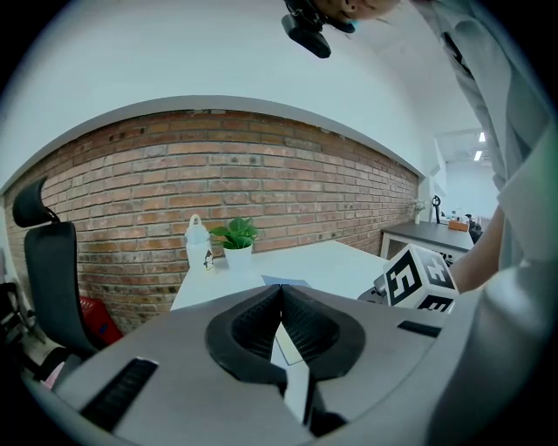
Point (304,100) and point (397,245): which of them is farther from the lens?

My answer is point (397,245).

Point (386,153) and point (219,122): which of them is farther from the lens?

My answer is point (386,153).

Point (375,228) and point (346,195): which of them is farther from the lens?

My answer is point (375,228).

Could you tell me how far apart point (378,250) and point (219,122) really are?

About 64.9 inches apart.

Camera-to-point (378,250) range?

Close to 45.3 inches.

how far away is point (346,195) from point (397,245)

I get 49.9 inches.

